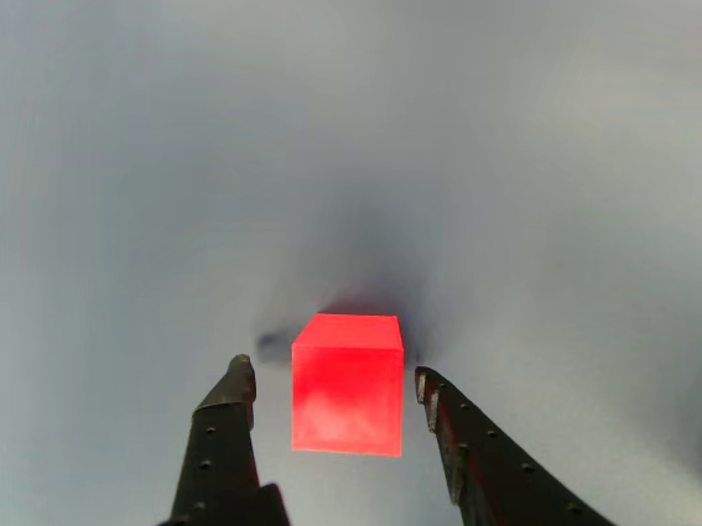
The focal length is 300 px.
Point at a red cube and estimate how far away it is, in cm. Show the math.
Location: (347, 365)
Opposite edges: (293, 383), (402, 385)
Apparent size = sqrt((402 - 293)**2 + (385 - 383)**2) = 109 px
Actual size ~ 3.8 cm
Distance = focal length * actual size / apparent size = 300 * 3.8 / 109 = 10.5 cm
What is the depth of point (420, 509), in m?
0.15
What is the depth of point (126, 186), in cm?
14.7
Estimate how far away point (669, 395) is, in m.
0.15
